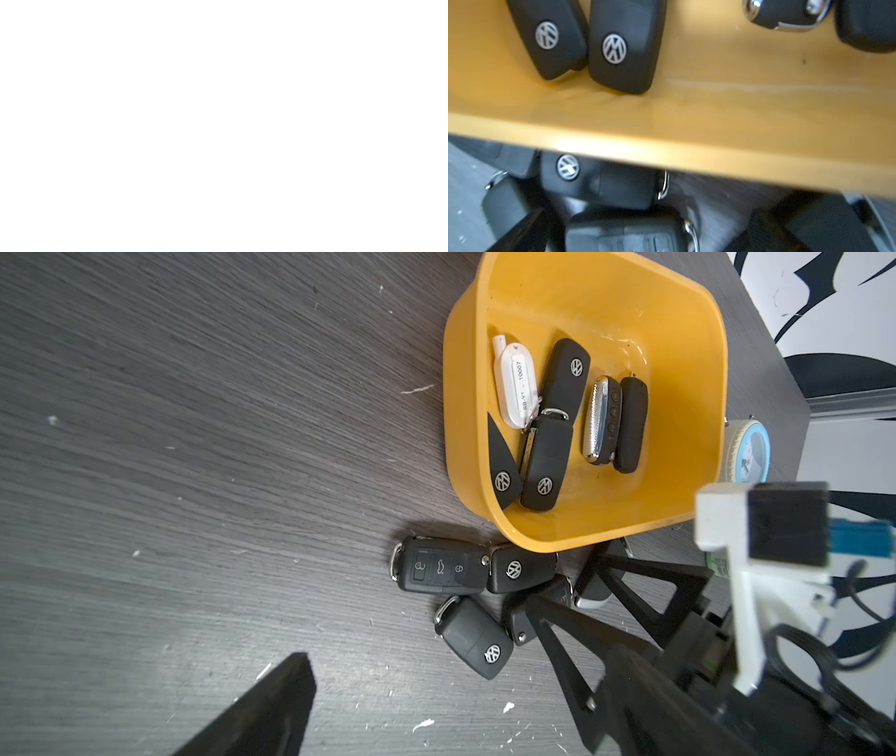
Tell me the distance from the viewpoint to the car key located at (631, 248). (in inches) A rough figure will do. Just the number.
4

